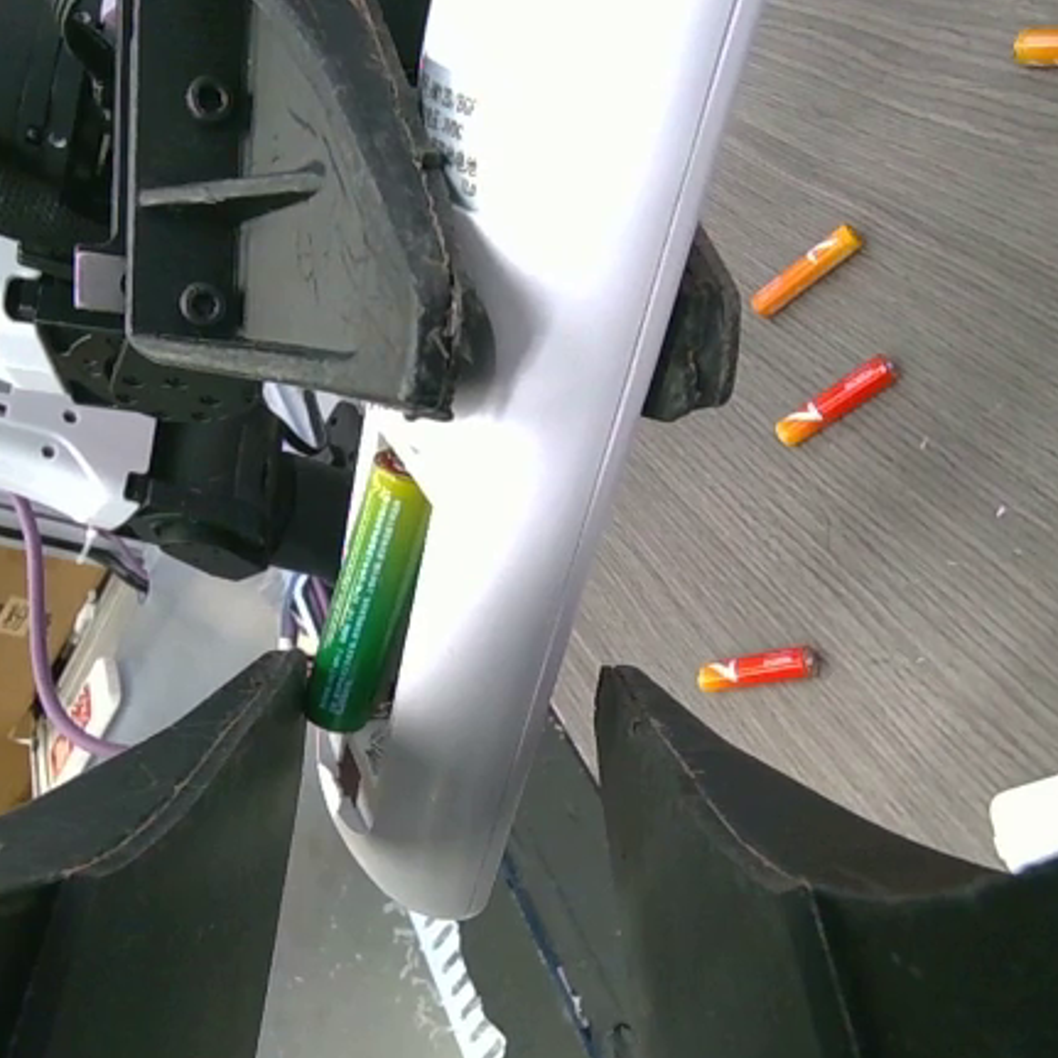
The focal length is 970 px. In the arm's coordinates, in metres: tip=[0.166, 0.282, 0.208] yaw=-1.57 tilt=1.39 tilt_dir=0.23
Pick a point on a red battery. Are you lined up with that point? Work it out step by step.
Red battery: at (794, 664)
Where the gripper would land if lowered vertically: (1001, 803)
Offset right in the picture ~ -0.053 m
Offset up in the picture ~ 0.050 m
Picture right, in the arm's axes = (cos(yaw), sin(yaw)) = (cos(-1.57), sin(-1.57)) = (0.001, -1.000)
Picture up, in the arm's axes = (-sin(yaw), cos(yaw)) = (1.000, 0.001)
Move = offset right * picture right + offset up * picture up = -0.053 * (0.001, -1.000) + 0.050 * (1.000, 0.001) = (0.050, 0.053) m
New position = tip + move = (0.166, 0.282) + (0.050, 0.053) = (0.216, 0.335) m
Distance to move = sqrt(0.050**2 + 0.053**2) = 0.073 m
Lined up (within 0.02 m)? 0.073 >= 0.02, so no
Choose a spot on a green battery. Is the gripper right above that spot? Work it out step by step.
Green battery: at (379, 573)
Where the gripper would land if lowered vertically: (1001, 803)
Offset right in the picture ~ 0.016 m, after correcting for the viewing angle (in raw pixels, the point is left of the landing spot)
Offset up in the picture ~ 0.005 m
Picture right, in the arm's axes = (cos(yaw), sin(yaw)) = (cos(-1.57), sin(-1.57)) = (0.001, -1.000)
Picture up, in the arm's axes = (-sin(yaw), cos(yaw)) = (1.000, 0.001)
Move = offset right * picture right + offset up * picture up = 0.016 * (0.001, -1.000) + 0.005 * (1.000, 0.001) = (0.005, -0.016) m
New position = tip + move = (0.166, 0.282) + (0.005, -0.016) = (0.171, 0.266) m
Distance to move = sqrt(0.005**2 + (-0.016)**2) = 0.017 m
Lined up (within 0.02 m)? 0.017 < 0.02, so yes
